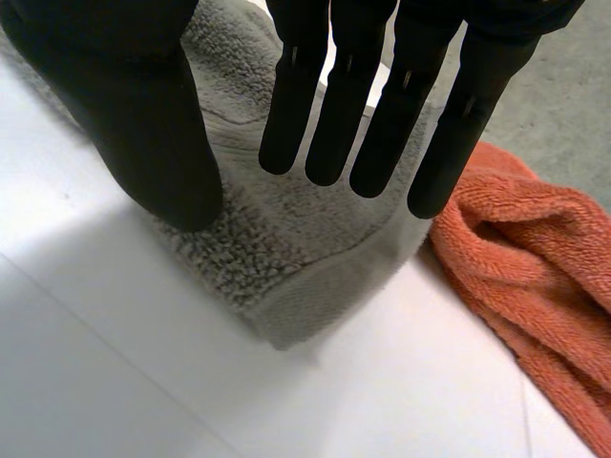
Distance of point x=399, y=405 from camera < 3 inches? no
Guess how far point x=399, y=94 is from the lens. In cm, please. 12.9 centimeters from the camera.
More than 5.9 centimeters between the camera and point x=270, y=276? yes
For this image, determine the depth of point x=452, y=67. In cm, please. Somewhere near 51.3 centimeters.
